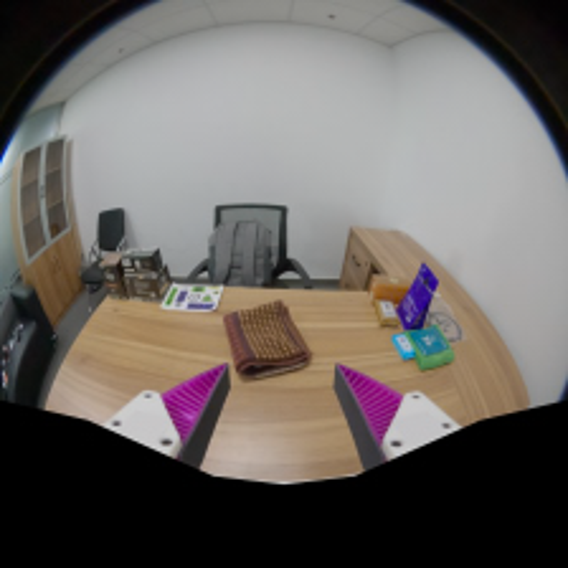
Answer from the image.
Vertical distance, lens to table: 0.435 meters
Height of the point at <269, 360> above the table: 0.043 meters
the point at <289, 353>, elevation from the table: 0.035 meters
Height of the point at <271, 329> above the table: 0.031 meters
